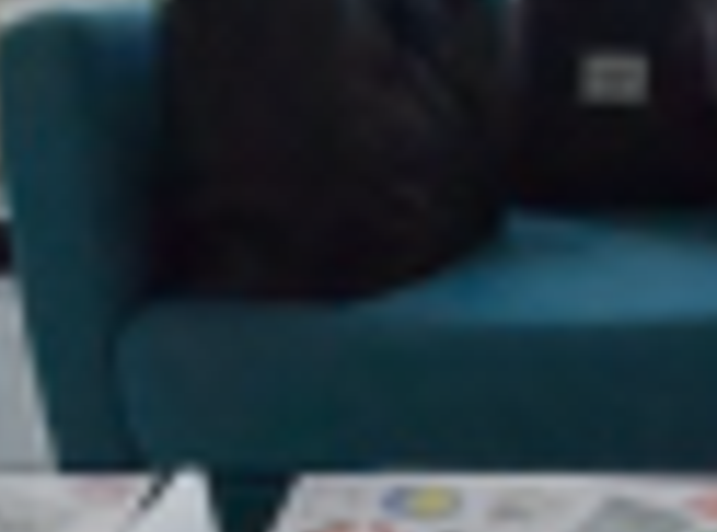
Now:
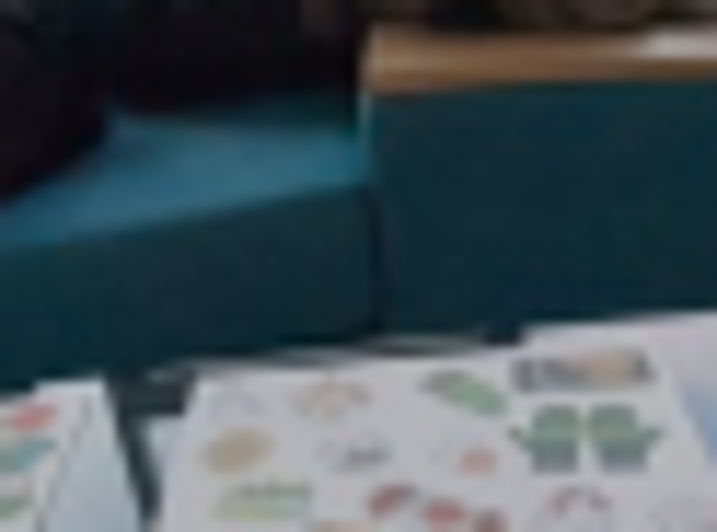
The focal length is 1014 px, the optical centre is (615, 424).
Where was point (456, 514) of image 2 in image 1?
out of view
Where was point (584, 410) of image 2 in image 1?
out of view
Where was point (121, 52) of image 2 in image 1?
[512, 144]
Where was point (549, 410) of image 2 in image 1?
out of view
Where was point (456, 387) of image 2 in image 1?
out of view
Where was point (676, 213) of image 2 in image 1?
out of view
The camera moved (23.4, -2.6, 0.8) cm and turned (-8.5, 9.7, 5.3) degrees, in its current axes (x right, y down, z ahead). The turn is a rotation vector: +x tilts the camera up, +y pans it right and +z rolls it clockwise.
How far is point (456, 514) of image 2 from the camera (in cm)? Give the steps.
Match in image 1: out of view, so can't triangulate
Depth by eye ≈ 35.6 cm
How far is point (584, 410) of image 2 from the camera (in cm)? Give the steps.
Match in image 1: out of view, so can't triangulate
Depth by eye ≈ 41.9 cm
